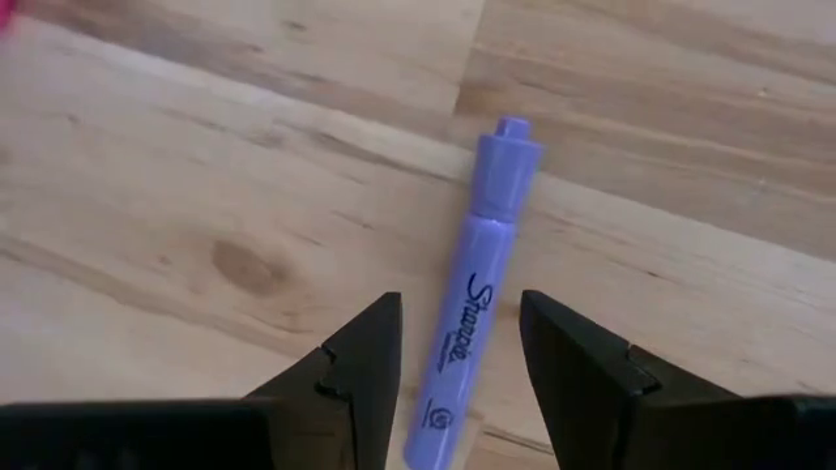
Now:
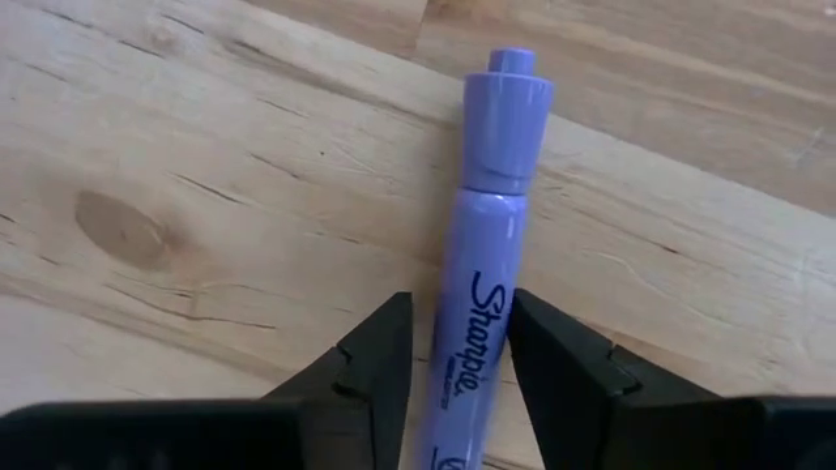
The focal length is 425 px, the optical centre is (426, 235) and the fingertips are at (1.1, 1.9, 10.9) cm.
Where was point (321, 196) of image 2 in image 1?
[382, 239]
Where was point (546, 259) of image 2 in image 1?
[557, 279]
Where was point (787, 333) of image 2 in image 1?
[756, 339]
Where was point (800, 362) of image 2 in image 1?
[769, 361]
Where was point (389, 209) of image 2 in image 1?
[429, 246]
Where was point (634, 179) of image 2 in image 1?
[618, 221]
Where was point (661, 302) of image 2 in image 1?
[649, 312]
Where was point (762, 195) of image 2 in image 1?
[721, 230]
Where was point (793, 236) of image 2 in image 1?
[751, 261]
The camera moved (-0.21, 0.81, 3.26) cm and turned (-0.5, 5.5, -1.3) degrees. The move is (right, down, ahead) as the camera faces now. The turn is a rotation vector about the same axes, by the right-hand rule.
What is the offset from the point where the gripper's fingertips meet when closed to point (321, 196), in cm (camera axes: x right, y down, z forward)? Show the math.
Match in image 1: (382, 239)
Lens distortion: small
Corrected for the turn = (382, 239) rotated by (0.5, -5.5, 1.3) degrees = (340, 234)
Parallax in y = 234 − 196 = 38 px
Pixels from centre = 234 − 235 = -1 px
Depth = (focal length × move down − pixels from centre × move ahead) ÷ parallax = (425 × 0.81 − (-1) × 3.26) ÷ 38 = (344.25 − (-3.26)) ÷ 38 = 347.51 ÷ 38 = 9.1 cm
Right of the camera = (x − centre x) × depth ÷ focal length = (321 − 426) × 9.1 ÷ 425 = -2.2 cm
Down from the camera = (y − centre y) × depth ÷ focal length = (196 − 235) × 9.1 ÷ 425 = -0.8 cm
Offset = (right, down, depth) − fingertips = (-2.2, -0.8, 9.1) − (1.1, 1.9, 10.9) = (-3.3, -2.7, -1.8) cm
Between the fingers? no
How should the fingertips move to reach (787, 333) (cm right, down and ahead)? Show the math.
Match in image 1: (756, 339)
Lens distortion: small
Corrected for the turn = (756, 339) rotated by (0.5, -5.5, 1.3) degrees = (692, 335)
Parallax in x = 692 − 787 = -95 px
Pixels from centre = 692 − 426 = 266 px
Depth = (focal length × move right − pixels from centre × move ahead) ÷ parallax = (425 × (-0.21) − 266 × 3.26) ÷ (-95) = (-89.25 − 867.16) ÷ (-95) = -956.41 ÷ (-95) = 10.1 cm
Right of the camera = (x − centre x) × depth ÷ focal length = (787 − 426) × 10.1 ÷ 425 = 8.6 cm
Down from the camera = (y − centre y) × depth ÷ focal length = (333 − 235) × 10.1 ÷ 425 = 2.3 cm
Offset = (right, down, depth) − fingertips = (8.6, 2.3, 10.1) − (1.1, 1.9, 10.9) = (7.5, 0.4, -0.8) cm
Between the fingers? no
